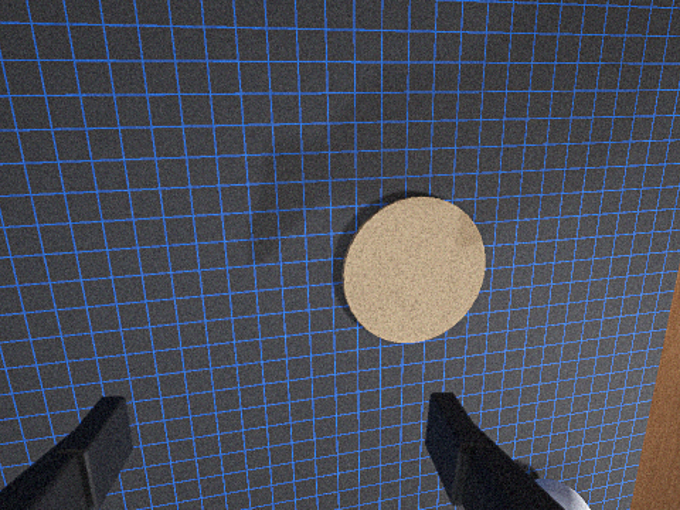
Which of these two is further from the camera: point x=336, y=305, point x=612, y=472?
Point x=612, y=472

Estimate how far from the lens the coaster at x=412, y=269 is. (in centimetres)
20.5 cm

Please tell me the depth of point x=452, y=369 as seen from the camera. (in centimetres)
23.3 cm

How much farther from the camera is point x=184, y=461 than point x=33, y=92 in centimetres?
5.6 cm

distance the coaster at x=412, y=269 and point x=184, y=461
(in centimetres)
17.2 cm

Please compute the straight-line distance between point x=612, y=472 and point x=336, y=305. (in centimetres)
26.6 cm

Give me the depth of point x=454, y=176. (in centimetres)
20.4 cm

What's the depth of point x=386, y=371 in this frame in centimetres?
22.0 cm

